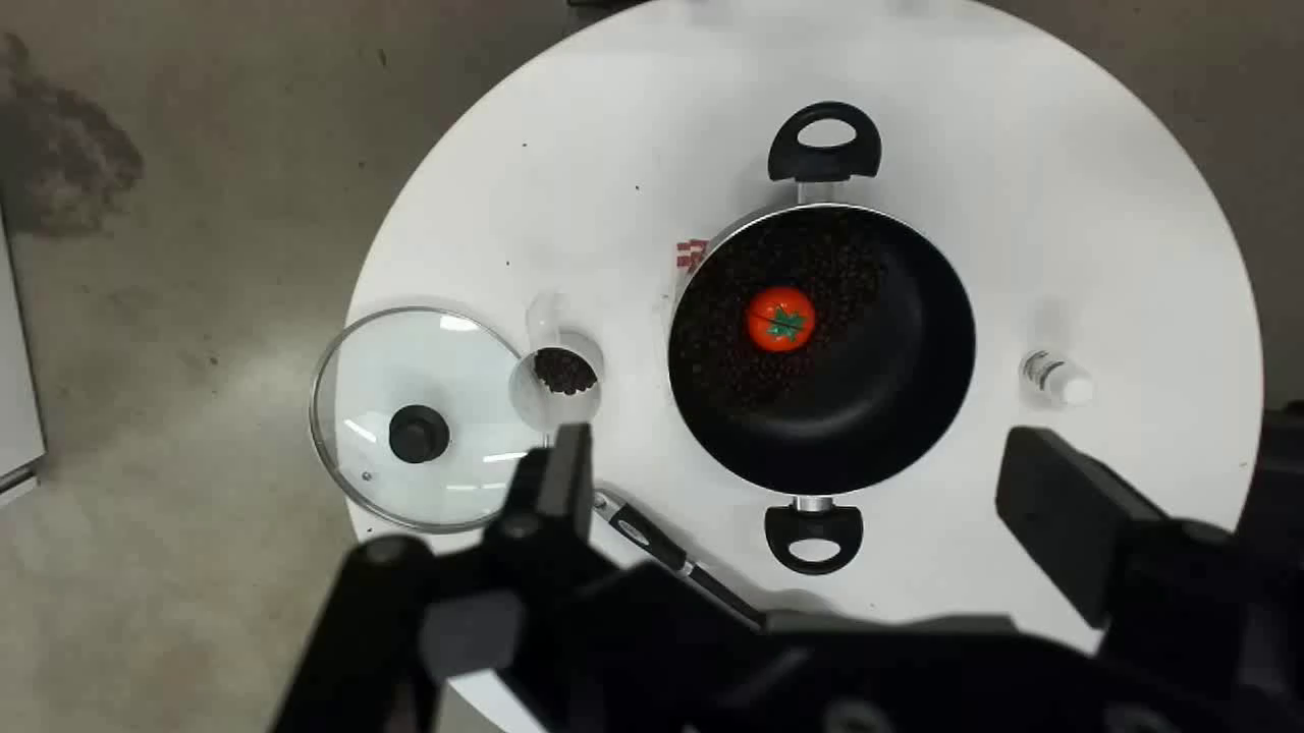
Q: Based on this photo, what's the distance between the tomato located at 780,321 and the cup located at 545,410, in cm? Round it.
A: 23 centimeters
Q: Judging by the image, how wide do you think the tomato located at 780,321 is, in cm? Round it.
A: 6 centimeters
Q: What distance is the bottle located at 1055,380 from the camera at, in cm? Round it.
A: 63 centimeters
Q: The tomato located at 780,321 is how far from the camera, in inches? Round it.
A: 27 inches
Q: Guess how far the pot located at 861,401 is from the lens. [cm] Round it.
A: 70 centimeters
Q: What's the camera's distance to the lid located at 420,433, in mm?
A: 713 millimeters
